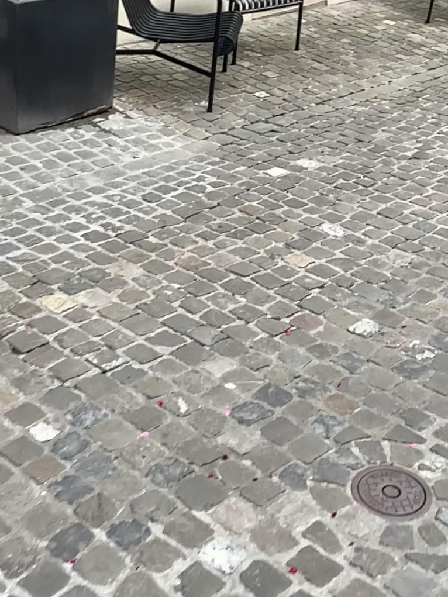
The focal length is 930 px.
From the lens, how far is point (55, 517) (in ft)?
6.91

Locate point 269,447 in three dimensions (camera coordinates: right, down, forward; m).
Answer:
(0.12, 0.37, 2.35)

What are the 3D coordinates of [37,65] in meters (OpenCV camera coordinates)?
(-0.85, -1.06, 4.22)

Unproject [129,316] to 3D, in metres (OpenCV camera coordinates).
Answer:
(-0.29, 0.05, 2.91)

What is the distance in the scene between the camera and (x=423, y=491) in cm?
221

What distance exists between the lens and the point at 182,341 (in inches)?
110

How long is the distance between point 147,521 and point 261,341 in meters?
0.83

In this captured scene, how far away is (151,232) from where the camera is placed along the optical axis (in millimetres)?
3465

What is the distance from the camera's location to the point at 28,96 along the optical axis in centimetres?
425

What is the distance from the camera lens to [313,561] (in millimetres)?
2001

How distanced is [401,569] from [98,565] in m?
0.63

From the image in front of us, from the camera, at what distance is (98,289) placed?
3.05m

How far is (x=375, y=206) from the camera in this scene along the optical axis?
3763 mm

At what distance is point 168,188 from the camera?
3857 mm
